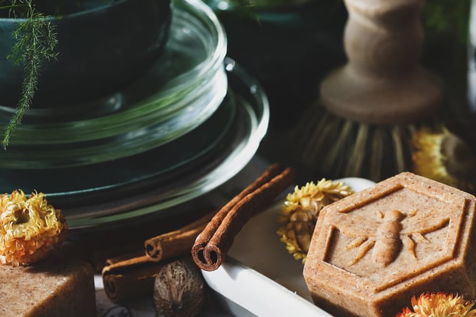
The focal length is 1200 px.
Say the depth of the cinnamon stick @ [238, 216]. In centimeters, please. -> Maybe 53.0 centimeters.
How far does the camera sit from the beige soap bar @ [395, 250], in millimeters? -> About 497 millimeters.
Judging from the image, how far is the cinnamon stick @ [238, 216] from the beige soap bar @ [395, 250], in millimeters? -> Just about 77 millimeters.
